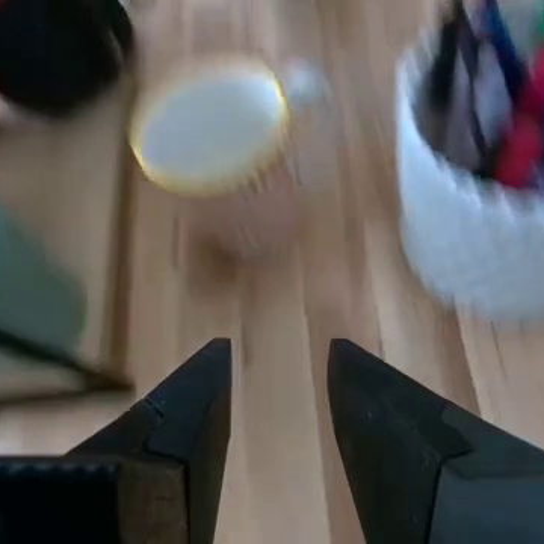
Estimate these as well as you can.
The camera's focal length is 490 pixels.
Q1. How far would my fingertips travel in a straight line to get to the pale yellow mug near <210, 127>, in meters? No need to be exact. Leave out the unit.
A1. 0.19

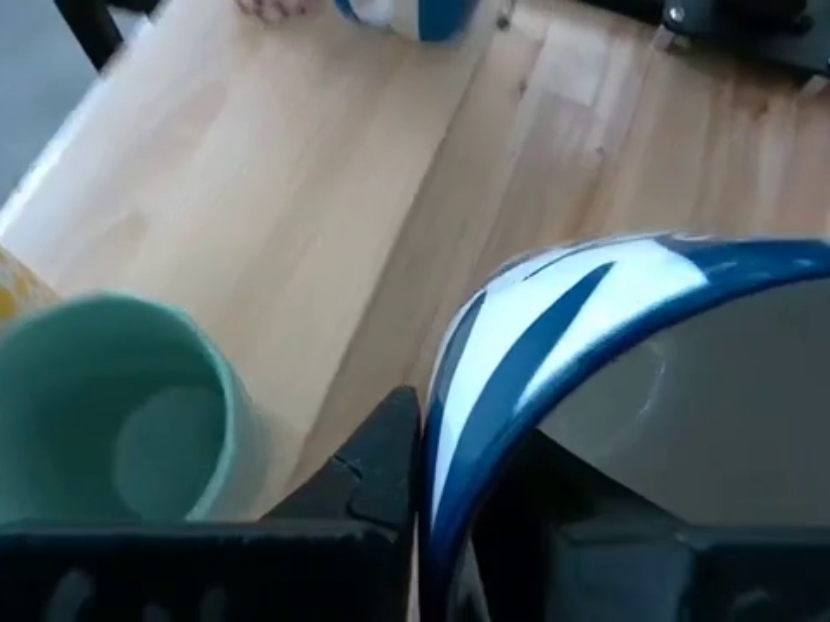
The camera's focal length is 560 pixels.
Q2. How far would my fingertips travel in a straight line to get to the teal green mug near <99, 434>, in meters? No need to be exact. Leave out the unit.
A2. 0.20

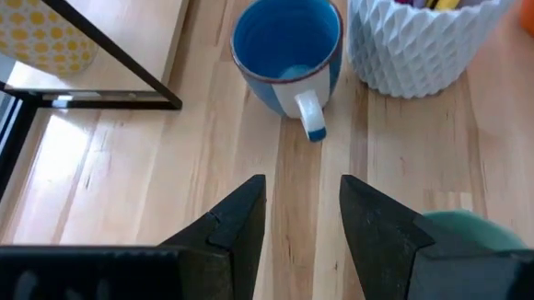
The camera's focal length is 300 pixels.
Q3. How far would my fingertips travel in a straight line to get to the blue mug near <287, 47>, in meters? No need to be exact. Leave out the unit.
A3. 0.20

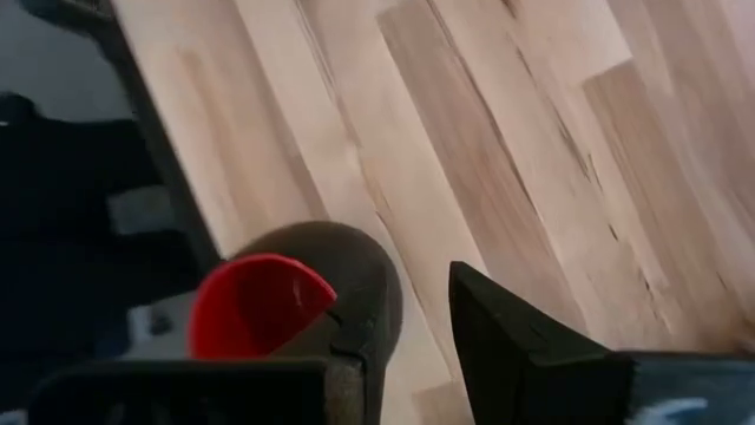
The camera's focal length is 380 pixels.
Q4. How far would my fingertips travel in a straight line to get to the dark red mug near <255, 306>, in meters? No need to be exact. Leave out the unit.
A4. 0.16

